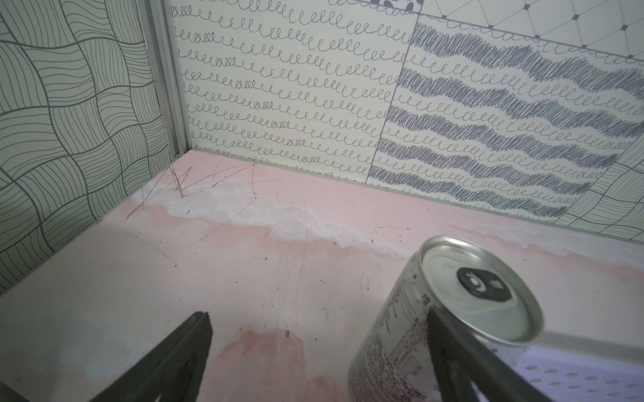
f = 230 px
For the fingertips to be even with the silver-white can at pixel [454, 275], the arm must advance 1.9 centimeters.
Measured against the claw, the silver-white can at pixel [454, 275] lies right.
